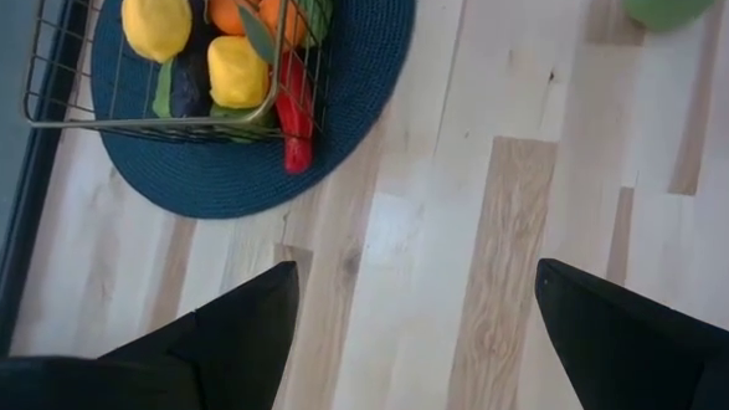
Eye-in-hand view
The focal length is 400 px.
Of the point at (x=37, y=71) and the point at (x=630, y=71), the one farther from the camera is the point at (x=37, y=71).
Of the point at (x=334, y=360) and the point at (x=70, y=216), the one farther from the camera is the point at (x=70, y=216).
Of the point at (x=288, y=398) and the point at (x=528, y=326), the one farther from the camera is the point at (x=288, y=398).
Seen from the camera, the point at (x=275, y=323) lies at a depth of 8.8cm.
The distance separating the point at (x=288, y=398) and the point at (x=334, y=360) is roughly 5.4cm.
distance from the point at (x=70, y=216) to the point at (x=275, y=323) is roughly 49.2cm
